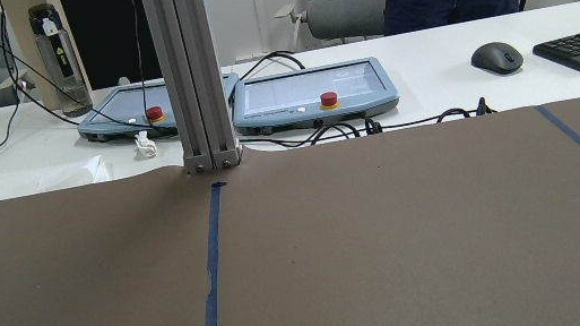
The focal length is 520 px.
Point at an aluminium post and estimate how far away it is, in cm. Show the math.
Position in the image: (184, 39)
Edge pixels: (155, 45), (210, 31)
Size in pixels = √((210 - 155)² + (45 - 31)²) = 57 px
Real size ≈ 5.9 cm
Depth = focal length × real size / size in pixels = 520 × 5.9 / 57 = 53.8 cm
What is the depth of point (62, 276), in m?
0.51
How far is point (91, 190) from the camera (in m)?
0.65
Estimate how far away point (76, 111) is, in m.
1.16
